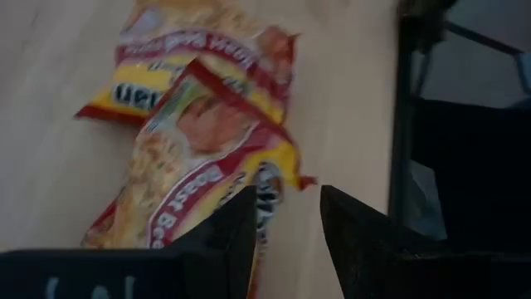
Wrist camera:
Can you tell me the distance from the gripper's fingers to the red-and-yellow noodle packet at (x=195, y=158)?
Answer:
about 2.8 inches
